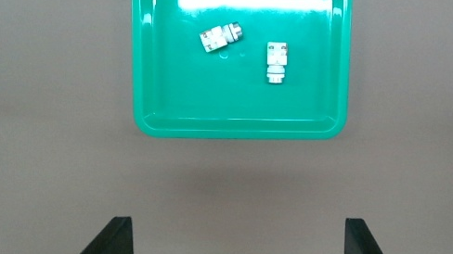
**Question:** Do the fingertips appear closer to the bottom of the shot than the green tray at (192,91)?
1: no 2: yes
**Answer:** 2

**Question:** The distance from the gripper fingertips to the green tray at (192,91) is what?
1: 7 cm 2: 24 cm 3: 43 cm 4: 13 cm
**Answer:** 3

